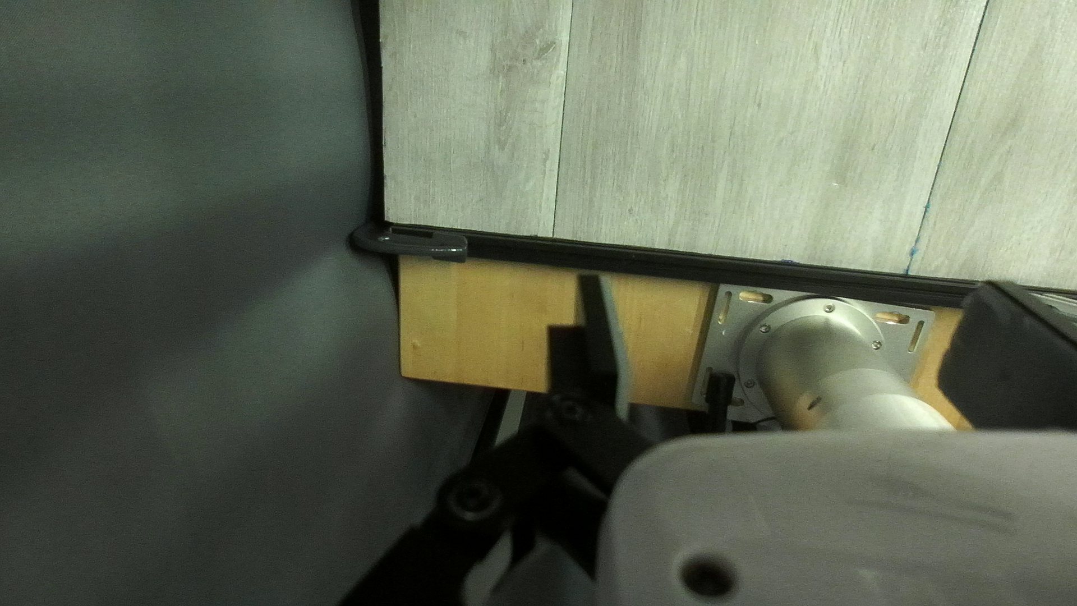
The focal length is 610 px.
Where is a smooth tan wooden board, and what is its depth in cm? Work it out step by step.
Pixel: (473, 51)
Endpoints: (383, 118), (561, 118)
Apparent size = 561 - 383 = 178 px
True size: about 15.4 cm
Depth = focal length * true size / apparent size = 610 * 15.4 / 178 = 52.8 cm
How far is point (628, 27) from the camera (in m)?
0.479
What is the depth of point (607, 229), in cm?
53.6
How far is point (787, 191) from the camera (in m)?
0.507
